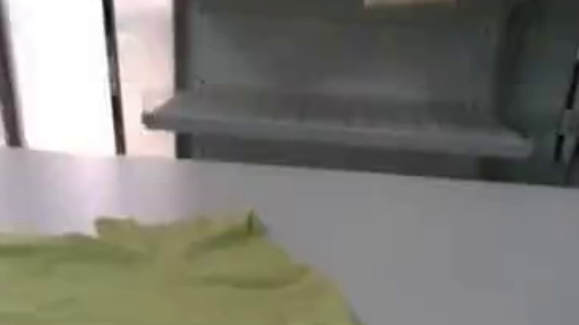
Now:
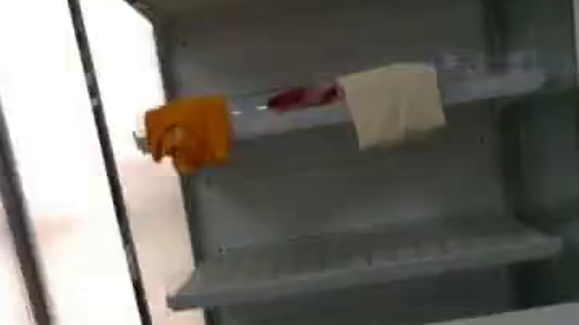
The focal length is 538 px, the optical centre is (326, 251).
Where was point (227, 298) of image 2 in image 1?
[202, 126]
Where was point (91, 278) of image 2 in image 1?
[64, 85]
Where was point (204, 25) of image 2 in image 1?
out of view
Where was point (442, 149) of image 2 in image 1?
[445, 30]
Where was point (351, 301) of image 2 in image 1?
[321, 163]
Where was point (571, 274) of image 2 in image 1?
[532, 179]
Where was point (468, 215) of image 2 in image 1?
[452, 104]
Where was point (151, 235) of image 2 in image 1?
[133, 53]
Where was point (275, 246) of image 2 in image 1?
[258, 91]
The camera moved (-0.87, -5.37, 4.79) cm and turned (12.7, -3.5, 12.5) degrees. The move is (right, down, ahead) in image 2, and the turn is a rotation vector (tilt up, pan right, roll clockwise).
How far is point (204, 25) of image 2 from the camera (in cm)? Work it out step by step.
Match in image 1: out of view, so can't triangulate
Depth by eye ≈ 148.6 cm
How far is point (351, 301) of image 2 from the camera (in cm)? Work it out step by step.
Match in image 1: (321, 163)
Lens distortion: small
Without the rotation = (321, 163) rotated by (-12.7, 3.5, -12.5) degrees = (348, 282)
Shift in y = 282 − 301 = -19 px
Pixels from centre = 282 − 251 = 31 px
Depth = (focal length × move down − pixels from centre × move ahead) / shift = (538 × (-5.37) − 31 × 4.79) / (-19) = (-2889.06 − 148.49) / (-19) = -3037.55 / (-19) = 159.9 cm
